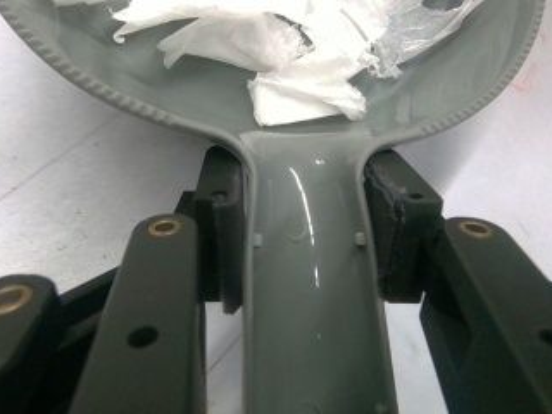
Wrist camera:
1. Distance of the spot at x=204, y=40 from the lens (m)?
0.115 m.
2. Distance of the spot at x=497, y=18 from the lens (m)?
0.121 m.
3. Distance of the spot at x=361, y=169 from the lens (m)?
0.092 m.
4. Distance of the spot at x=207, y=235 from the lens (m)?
0.080 m.
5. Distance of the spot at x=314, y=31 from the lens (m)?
0.122 m.
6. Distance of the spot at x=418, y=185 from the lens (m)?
0.083 m.
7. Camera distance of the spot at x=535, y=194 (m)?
0.161 m.
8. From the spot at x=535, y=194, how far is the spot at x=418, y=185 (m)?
0.112 m.
